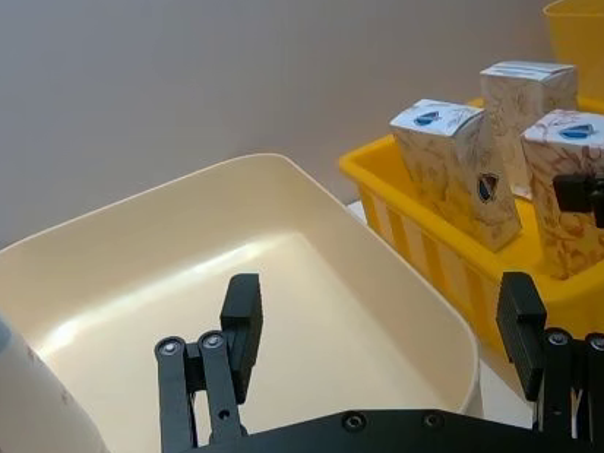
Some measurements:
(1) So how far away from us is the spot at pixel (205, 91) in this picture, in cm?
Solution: About 45.5 cm.
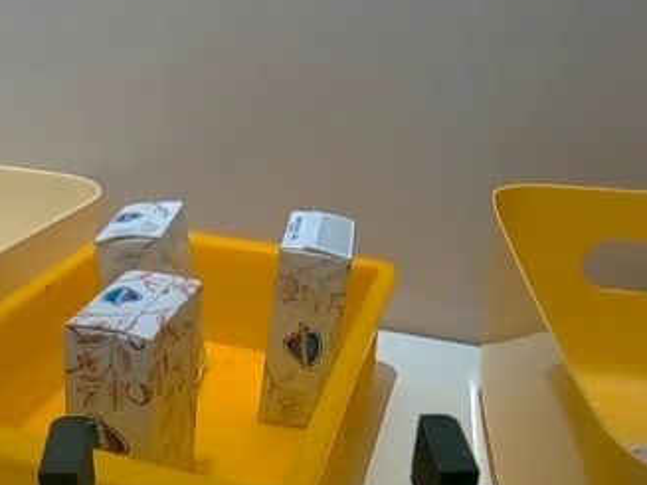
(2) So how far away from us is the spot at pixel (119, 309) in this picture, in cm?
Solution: About 29.1 cm.
